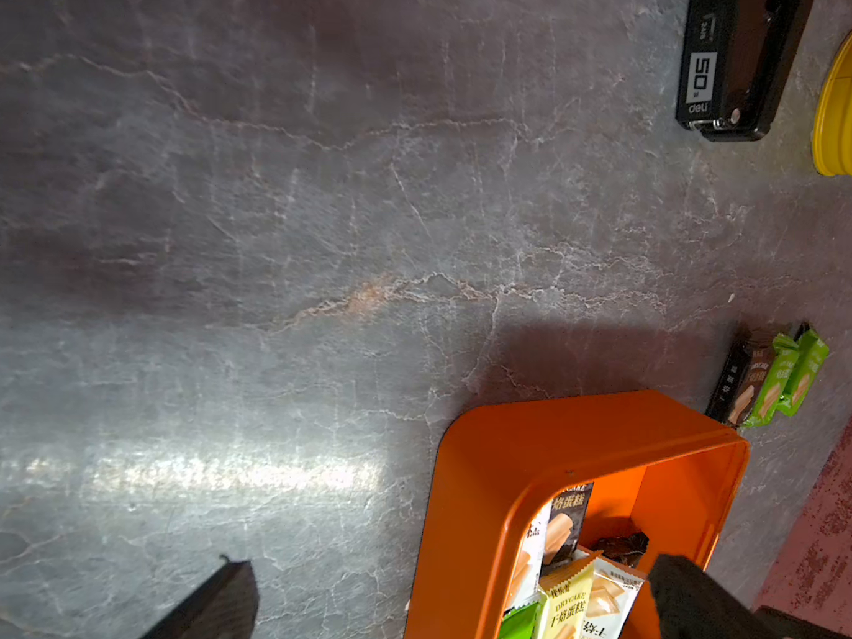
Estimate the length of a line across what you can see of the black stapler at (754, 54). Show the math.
Real span ≈ 4.9 cm
Endpoints: (684, 45), (792, 60)
Span in the image = sqrt((792 - 684)^2 + (60 - 45)^2) = 109 px
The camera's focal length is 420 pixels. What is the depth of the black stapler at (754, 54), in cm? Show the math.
Depth = focal length * real span / span in the image = 420 * 4.9 / 109 = 18.9 cm
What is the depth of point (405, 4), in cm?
13.3
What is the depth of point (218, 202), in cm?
12.4
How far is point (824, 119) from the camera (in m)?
0.278
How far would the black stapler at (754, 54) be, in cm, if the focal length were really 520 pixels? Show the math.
Depth = focal length * real span / span in the image = 520 * 4.9 / 109 = 23.4 cm
